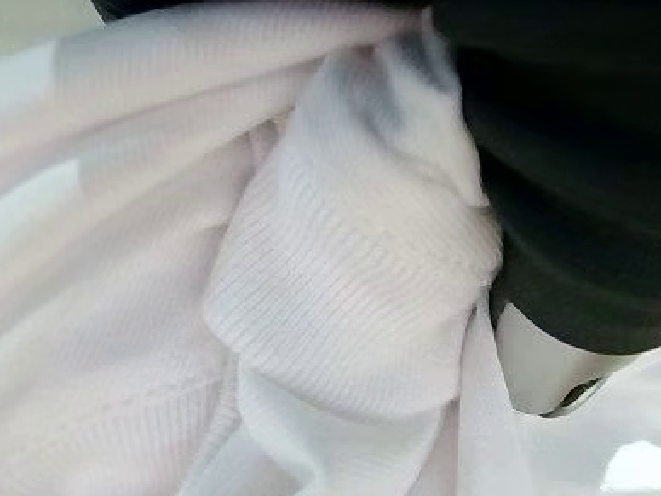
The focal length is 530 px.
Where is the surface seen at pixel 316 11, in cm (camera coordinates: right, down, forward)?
(-0.2, -3.2, 7.8)

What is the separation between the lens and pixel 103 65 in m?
0.080

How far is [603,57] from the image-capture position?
2.20 inches

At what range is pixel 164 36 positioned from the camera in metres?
0.079

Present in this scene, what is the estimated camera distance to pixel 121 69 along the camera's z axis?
0.260 ft

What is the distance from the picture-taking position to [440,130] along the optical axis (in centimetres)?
7.5

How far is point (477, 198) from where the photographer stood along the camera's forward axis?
7.5 centimetres

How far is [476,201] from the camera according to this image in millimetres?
75

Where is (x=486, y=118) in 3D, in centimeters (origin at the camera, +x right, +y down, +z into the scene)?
(2.0, -1.6, 7.1)

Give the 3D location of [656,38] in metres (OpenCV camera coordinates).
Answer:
(0.030, -0.019, 0.053)

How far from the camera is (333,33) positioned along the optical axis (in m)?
0.078

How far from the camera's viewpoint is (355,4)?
0.078 m
